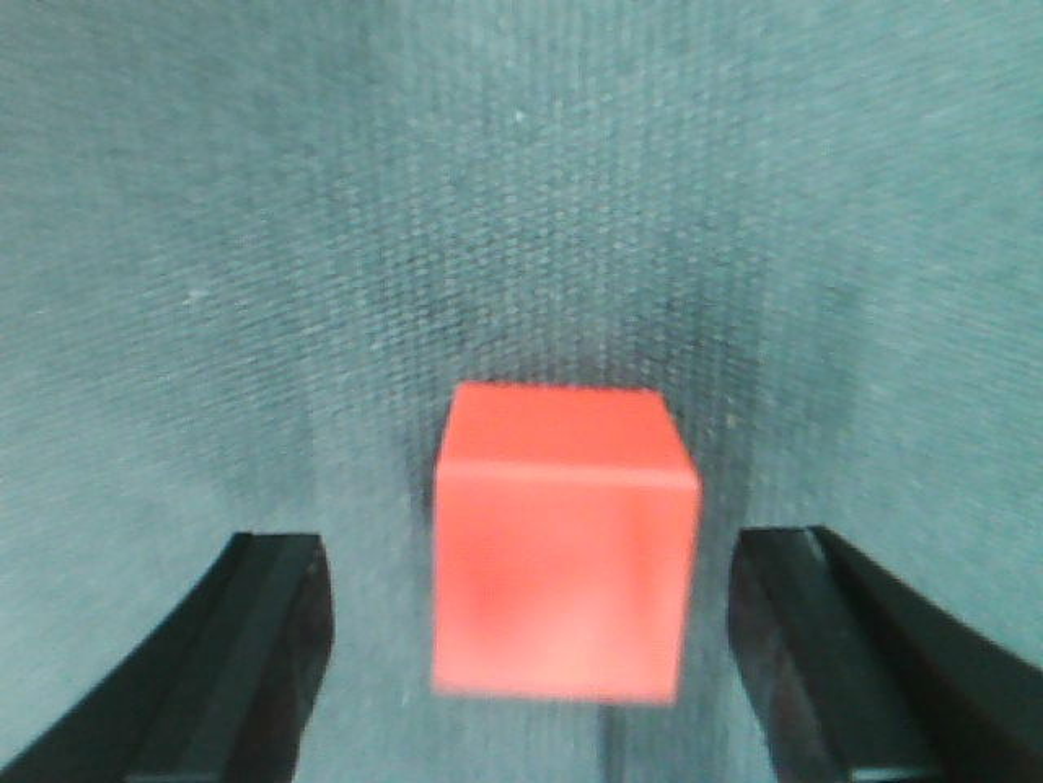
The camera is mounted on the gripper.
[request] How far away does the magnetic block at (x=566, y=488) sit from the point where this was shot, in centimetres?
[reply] 11.0 cm
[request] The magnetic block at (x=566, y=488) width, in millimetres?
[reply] 36 mm
